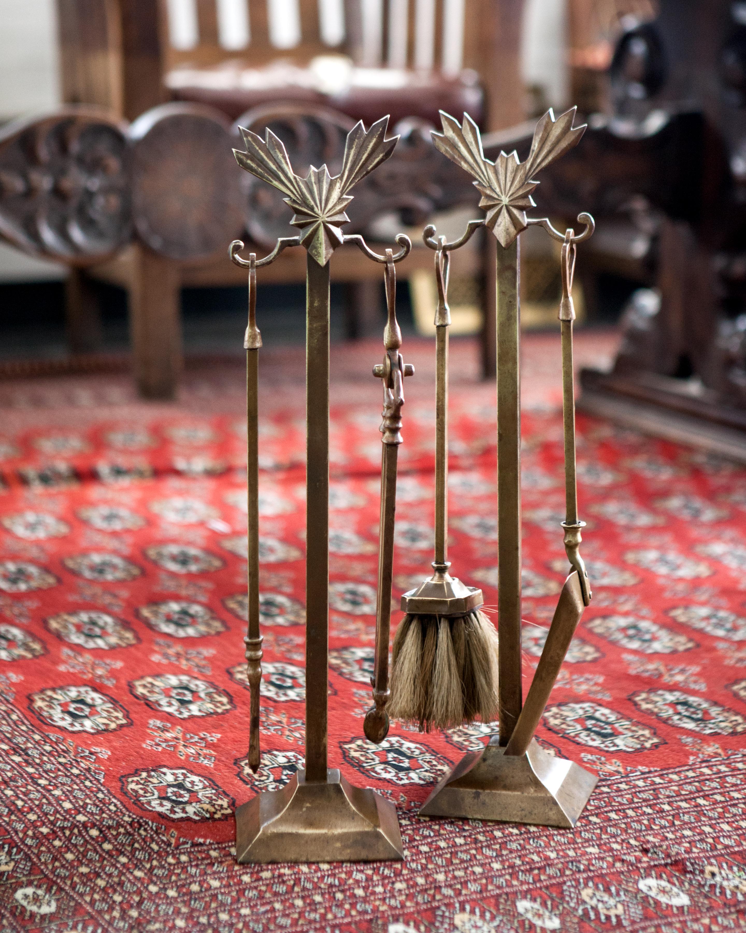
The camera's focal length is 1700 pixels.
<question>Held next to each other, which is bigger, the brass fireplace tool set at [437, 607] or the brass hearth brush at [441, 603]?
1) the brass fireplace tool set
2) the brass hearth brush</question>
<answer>1</answer>
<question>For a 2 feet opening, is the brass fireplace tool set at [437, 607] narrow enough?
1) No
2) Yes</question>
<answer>2</answer>
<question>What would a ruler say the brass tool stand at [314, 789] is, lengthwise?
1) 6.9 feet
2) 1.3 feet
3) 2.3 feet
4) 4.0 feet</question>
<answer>3</answer>
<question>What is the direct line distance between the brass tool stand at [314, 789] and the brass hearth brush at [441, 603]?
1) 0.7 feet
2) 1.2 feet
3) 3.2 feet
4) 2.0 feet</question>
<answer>1</answer>
